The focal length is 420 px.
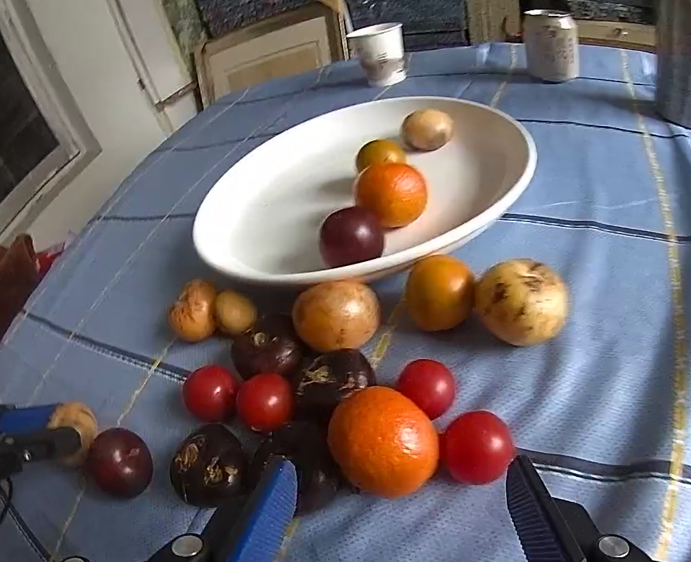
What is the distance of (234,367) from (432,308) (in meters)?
0.124

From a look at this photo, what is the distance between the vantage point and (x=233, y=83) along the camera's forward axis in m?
1.470

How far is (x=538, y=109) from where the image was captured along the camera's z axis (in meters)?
0.381

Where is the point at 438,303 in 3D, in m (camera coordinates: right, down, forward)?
(0.044, 0.010, 0.198)

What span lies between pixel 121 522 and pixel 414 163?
33.1 centimetres

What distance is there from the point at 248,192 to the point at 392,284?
0.584 feet

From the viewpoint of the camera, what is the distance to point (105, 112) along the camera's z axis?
126.5cm

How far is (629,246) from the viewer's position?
8.56 inches

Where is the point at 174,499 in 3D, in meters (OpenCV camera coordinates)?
(-0.097, 0.111, 0.192)

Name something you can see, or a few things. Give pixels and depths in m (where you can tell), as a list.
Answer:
- plum [352, 235]: 0.231 m
- metal bottle [684, 36]
- white oval bowl [291, 197]: 0.350 m
- large orange [383, 441]: 0.140 m
- can [550, 45]: 0.395 m
- paper cup [376, 53]: 0.506 m

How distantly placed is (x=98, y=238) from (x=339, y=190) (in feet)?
1.126

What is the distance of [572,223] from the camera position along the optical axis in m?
0.245

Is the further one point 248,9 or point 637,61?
point 248,9

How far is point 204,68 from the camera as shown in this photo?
1479 millimetres

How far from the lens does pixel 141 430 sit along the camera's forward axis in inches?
9.26

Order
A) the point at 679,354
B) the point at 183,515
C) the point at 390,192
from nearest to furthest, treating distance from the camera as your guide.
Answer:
the point at 679,354, the point at 183,515, the point at 390,192

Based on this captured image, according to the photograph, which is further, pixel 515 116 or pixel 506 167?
pixel 515 116

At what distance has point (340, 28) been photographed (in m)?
1.231
